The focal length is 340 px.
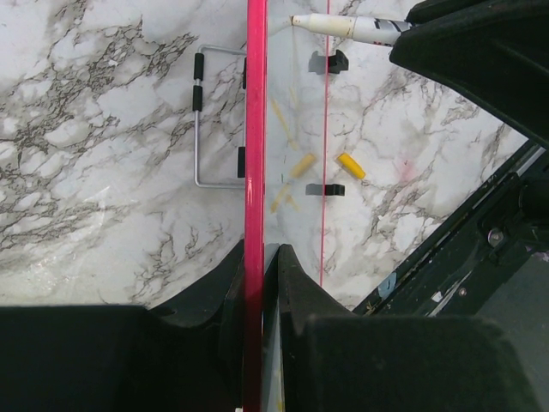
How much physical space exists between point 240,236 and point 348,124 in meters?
0.20

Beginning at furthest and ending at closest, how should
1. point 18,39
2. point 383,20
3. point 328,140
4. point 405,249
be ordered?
point 405,249 → point 328,140 → point 18,39 → point 383,20

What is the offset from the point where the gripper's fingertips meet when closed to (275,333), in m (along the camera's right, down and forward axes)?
(0.006, 0.024, -0.032)

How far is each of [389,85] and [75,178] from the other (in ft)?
1.27

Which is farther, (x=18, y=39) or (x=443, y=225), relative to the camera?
(x=443, y=225)

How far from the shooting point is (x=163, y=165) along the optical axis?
0.36m

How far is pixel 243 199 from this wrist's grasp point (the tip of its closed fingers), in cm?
24.1

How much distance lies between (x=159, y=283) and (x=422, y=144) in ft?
1.25

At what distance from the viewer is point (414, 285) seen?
474mm

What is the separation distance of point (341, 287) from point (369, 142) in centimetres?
19.0

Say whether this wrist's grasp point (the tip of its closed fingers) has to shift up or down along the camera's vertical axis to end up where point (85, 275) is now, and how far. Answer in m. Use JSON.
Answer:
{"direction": "down", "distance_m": 0.048}

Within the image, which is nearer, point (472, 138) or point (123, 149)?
point (123, 149)

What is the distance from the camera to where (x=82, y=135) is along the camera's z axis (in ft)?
1.09

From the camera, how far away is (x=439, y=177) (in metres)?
0.47

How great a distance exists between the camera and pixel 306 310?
78 mm

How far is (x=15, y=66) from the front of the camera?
0.31 metres

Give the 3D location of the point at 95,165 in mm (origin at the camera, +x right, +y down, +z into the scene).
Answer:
(-183, -45, 337)

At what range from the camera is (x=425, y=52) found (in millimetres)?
133

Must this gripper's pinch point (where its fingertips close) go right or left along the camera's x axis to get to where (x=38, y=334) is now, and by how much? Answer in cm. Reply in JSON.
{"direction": "left", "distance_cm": 1.7}

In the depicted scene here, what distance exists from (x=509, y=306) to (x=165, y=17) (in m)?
0.62

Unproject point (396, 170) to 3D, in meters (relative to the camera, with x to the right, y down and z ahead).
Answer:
(0.161, -0.053, 0.450)

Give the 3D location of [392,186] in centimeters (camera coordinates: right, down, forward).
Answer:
(15.5, -3.1, 44.9)

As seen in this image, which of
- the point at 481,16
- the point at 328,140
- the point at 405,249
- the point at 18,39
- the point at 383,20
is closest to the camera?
the point at 481,16

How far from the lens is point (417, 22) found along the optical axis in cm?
13.6

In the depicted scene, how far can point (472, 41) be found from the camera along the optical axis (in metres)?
0.12

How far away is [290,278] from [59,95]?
337 millimetres

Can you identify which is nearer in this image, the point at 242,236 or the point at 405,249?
the point at 242,236
